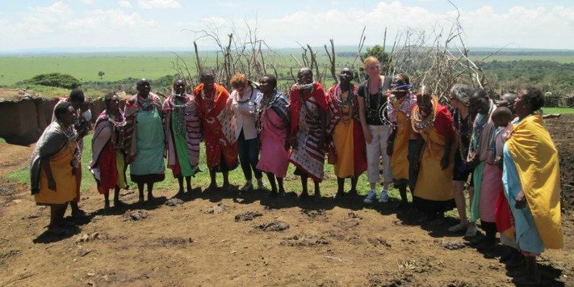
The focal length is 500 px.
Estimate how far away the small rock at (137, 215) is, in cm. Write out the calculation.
Edges: (128, 215), (147, 215)
Physical span ≈ 23.1 cm
Span in pixels = 147 - 128 = 19 px
Distance from the camera = focal length · physical span / span in pixels = 500 · 23.1 / 19 = 607.9 cm
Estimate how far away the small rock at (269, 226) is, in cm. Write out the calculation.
Edges: (253, 227), (289, 226)
Physical span ≈ 38.1 cm
Span in pixels = √((289 - 253)² + (227 - 226)²) = 36 px
Distance from the camera = focal length · physical span / span in pixels = 500 · 38.1 / 36 = 529.2 cm
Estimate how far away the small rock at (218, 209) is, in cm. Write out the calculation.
Edges: (205, 212), (227, 205)
Physical span ≈ 27.9 cm
Span in pixels = √((227 - 205)² + (212 - 205)²) = 23 px
Distance from the camera = focal length · physical span / span in pixels = 500 · 27.9 / 23 = 606.5 cm
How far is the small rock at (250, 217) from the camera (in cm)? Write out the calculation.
Edges: (234, 217), (262, 214)
Physical span ≈ 33.1 cm
Span in pixels = √((262 - 234)² + (217 - 214)²) = 28 px
Distance from the camera = focal length · physical span / span in pixels = 500 · 33.1 / 28 = 591.1 cm
